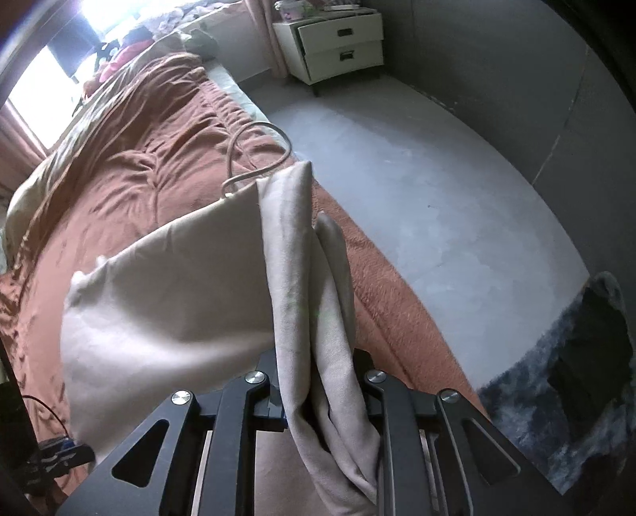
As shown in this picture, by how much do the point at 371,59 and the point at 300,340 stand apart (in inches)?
54.69

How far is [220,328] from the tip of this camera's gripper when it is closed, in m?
0.076

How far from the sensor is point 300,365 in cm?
8.4

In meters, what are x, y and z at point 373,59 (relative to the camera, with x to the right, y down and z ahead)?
(0.293, -1.060, 0.910)

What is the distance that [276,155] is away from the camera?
11.26 inches

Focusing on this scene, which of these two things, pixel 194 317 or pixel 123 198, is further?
pixel 123 198

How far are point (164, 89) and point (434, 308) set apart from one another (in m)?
0.883

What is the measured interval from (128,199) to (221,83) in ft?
1.248

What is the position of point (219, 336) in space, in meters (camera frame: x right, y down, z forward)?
(-0.067, 0.046, 0.163)

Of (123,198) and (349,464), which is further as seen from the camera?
(123,198)

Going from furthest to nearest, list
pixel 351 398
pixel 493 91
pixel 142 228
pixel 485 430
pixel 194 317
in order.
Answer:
pixel 493 91, pixel 142 228, pixel 194 317, pixel 351 398, pixel 485 430

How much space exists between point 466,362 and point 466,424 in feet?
2.070

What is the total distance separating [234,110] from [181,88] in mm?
239

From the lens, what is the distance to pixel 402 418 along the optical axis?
6.5 centimetres

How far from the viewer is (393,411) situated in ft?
0.227

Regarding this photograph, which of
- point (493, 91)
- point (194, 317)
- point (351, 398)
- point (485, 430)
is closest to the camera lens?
point (485, 430)

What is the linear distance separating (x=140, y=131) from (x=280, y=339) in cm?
56.9

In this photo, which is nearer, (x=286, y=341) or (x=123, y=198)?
(x=286, y=341)

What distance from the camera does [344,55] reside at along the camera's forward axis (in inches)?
34.00

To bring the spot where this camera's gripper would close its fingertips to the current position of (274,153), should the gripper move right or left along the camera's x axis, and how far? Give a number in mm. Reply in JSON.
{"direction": "left", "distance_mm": 52}

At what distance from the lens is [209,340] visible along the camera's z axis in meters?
0.162

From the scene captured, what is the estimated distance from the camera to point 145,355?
15.3cm

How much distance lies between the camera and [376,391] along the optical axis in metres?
0.081

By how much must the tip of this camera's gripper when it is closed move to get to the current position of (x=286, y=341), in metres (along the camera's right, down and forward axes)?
(-0.011, -0.011, -0.043)

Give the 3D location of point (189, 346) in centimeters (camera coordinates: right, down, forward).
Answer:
(-9.0, 5.4, 16.0)

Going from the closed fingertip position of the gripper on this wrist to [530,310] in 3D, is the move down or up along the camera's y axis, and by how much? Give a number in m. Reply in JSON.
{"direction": "down", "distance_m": 0.084}

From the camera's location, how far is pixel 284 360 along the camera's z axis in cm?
8.4
